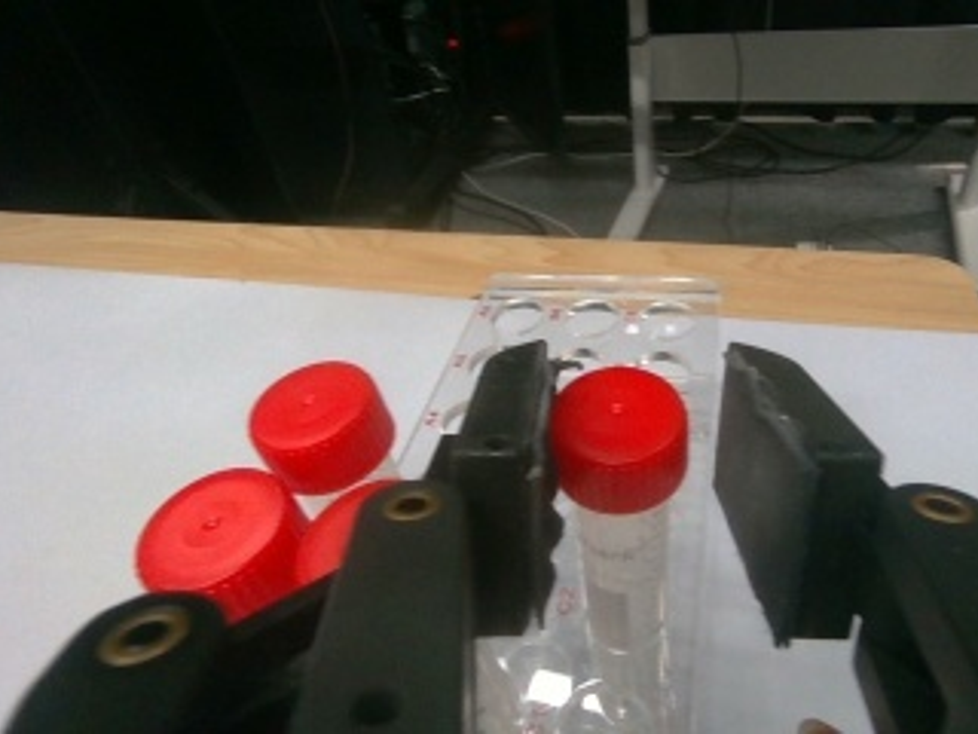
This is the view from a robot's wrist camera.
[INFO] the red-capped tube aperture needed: 17 mm
